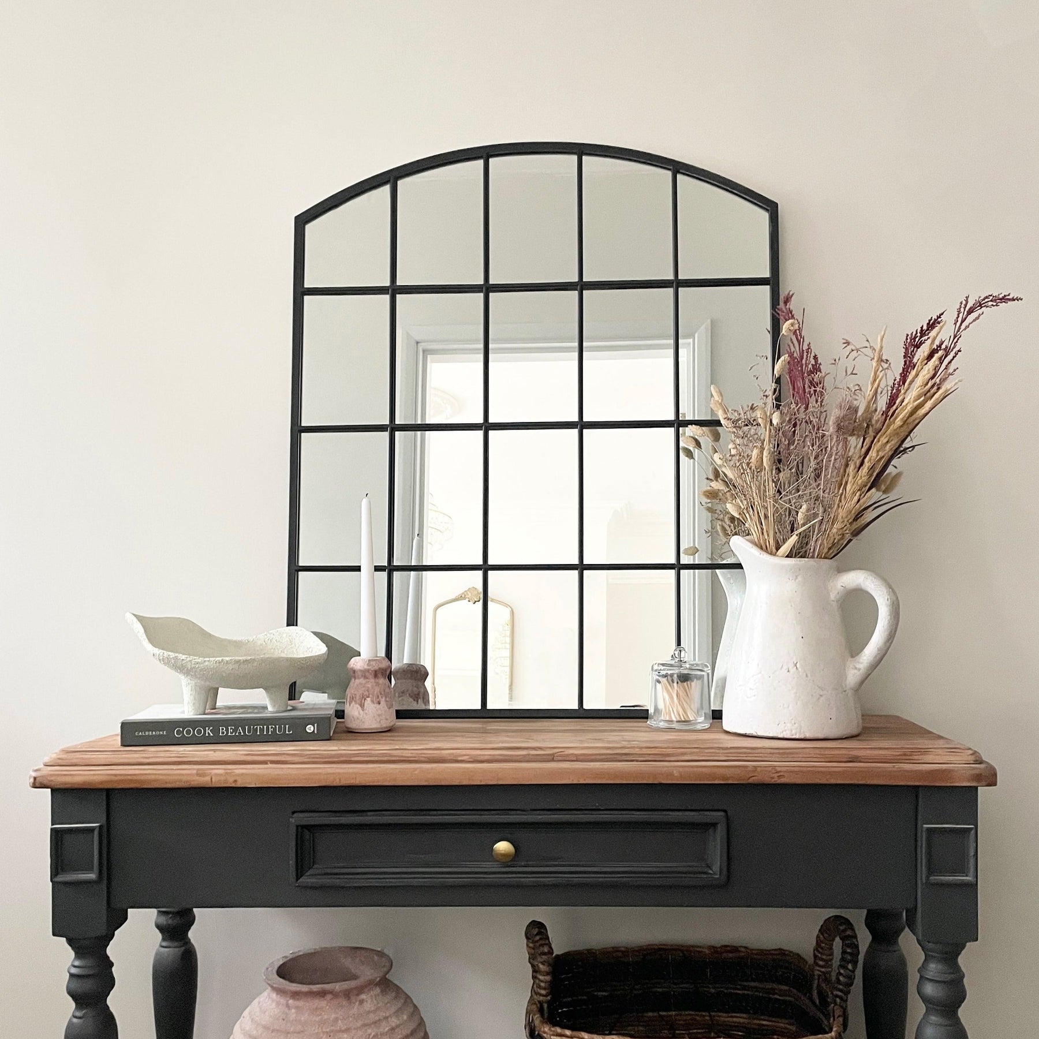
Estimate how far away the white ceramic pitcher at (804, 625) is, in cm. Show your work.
Opposite edges: (811, 558), (811, 738)
Real size ≈ 26.7 cm
Size in pixels = 738 − 558 = 180 px
Focal length ≈ 980 px
Distance from the camera = focal length × real size ÷ size in pixels = 980 × 26.7 ÷ 180 = 145.4 cm
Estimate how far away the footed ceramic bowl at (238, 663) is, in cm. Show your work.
Opposite edges: (136, 634), (326, 649)
Real size ≈ 29.2 cm
Size in pixels = √((326 − 136)² + (649 − 634)²) = 191 px
Distance from the camera = focal length × real size ÷ size in pixels = 980 × 29.2 ÷ 191 = 149.8 cm
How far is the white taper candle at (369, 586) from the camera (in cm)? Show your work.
Opposite edges: (368, 496), (367, 658)
Real size ≈ 25.6 cm
Size in pixels = √((368 − 367)² + (658 − 496)²) = 162 px
Distance from the camera = focal length × real size ÷ size in pixels = 980 × 25.6 ÷ 162 = 154.9 cm
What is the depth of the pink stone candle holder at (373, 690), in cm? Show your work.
Opposite edges: (370, 657), (370, 732)
Real size ≈ 11.8 cm
Size in pixels = 732 − 657 = 75 px
Distance from the camera = focal length × real size ÷ size in pixels = 980 × 11.8 ÷ 75 = 154.2 cm
